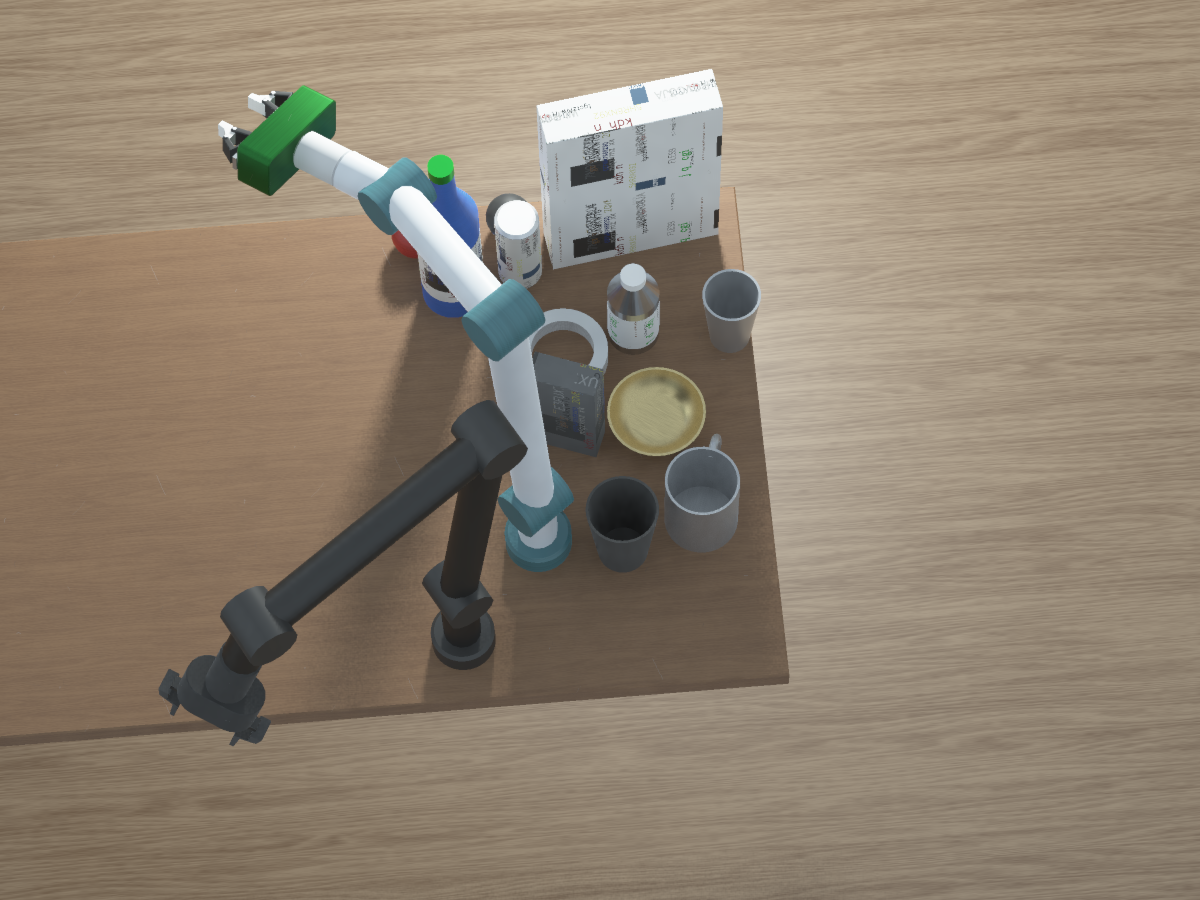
[INFO] the bowl seen at (656, 411) distance to camera: 4.09 m
[INFO] the bottle seen at (633, 310) observed depth: 4.03 m
[INFO] point (31, 865) z-depth: 4.60 m
[INFO] depth to the cup seen at (622, 521): 4.02 m
[INFO] distance from camera to point (149, 333): 4.15 m
[INFO] point (710, 536) distance from lens: 3.98 m
[INFO] farther of point (330, 859) and point (502, 463): Point (330, 859)
